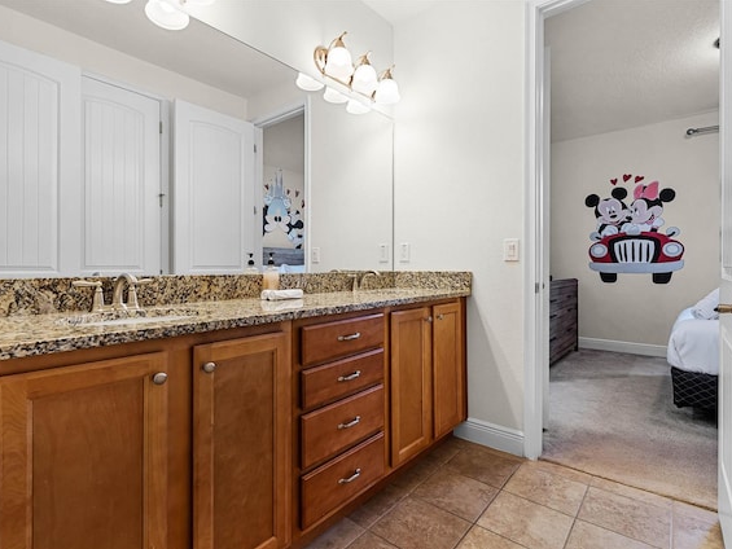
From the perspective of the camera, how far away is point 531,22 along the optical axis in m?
2.10

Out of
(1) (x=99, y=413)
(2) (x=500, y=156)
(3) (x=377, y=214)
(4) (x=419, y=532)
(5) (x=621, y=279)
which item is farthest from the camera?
(5) (x=621, y=279)

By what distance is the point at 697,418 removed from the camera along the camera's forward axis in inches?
104

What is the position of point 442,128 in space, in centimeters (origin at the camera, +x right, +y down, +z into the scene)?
(46, -88, 245)

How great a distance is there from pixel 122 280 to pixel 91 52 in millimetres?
785

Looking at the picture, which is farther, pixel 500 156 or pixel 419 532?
pixel 500 156

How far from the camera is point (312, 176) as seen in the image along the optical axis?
223 cm

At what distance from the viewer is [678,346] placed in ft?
8.82

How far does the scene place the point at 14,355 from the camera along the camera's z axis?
735 mm

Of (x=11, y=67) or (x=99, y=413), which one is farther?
(x=11, y=67)

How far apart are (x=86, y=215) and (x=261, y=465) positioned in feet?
3.26

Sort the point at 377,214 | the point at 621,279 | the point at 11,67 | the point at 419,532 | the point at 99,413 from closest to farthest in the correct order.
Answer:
the point at 99,413
the point at 11,67
the point at 419,532
the point at 377,214
the point at 621,279

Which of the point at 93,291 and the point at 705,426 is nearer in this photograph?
the point at 93,291

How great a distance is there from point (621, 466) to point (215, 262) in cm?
219

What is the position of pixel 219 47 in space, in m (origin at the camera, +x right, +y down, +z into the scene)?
(-0.63, -0.98, 1.73)

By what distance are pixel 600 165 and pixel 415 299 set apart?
4.00m

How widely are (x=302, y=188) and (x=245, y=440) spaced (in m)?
1.37

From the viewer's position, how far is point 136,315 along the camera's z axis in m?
1.32

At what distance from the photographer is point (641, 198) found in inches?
176

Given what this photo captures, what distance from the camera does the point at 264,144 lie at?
6.26 feet

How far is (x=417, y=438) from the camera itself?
6.27ft

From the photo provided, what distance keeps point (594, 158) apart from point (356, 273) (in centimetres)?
377

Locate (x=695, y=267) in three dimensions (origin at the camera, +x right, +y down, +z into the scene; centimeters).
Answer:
(341, -7, 430)
